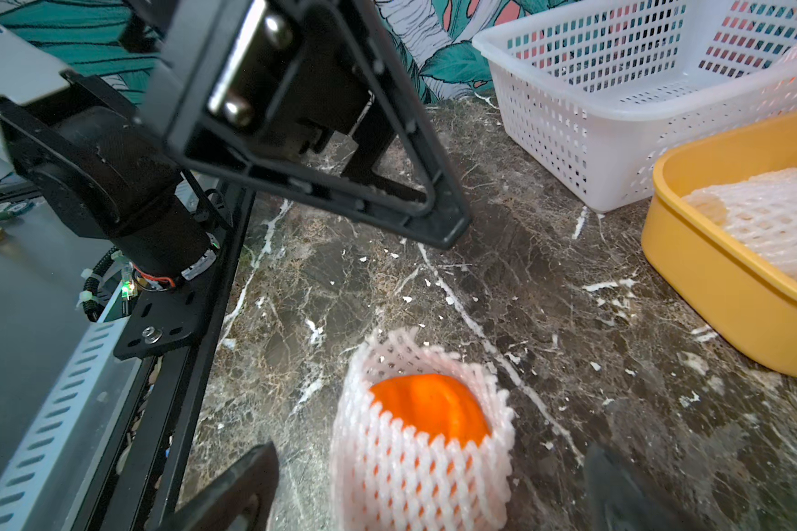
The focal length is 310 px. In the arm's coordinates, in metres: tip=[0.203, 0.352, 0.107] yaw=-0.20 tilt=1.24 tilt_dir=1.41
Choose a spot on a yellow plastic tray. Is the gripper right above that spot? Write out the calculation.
Yellow plastic tray: at (700, 257)
Going straight down, the gripper lands at: (450, 520)
Offset right in the image ≈ 0.162 m
Offset up in the image ≈ 0.113 m
Image right, in the arm's axes = (cos(yaw), sin(yaw)) = (cos(-0.20), sin(-0.20)) = (0.980, -0.199)
Image up, in the arm's axes = (-sin(yaw), cos(yaw)) = (0.199, 0.980)
Move = offset right × image right + offset up × image up = 0.162 × (0.980, -0.199) + 0.113 × (0.199, 0.980) = (0.181, 0.079) m
Target = tip + move = (0.203, 0.352) + (0.181, 0.079) = (0.384, 0.431) m
Length of the move = √(0.181² + 0.079²) = 0.197 m
Lined up (within 0.02 m)? 0.197 ≥ 0.02, so no
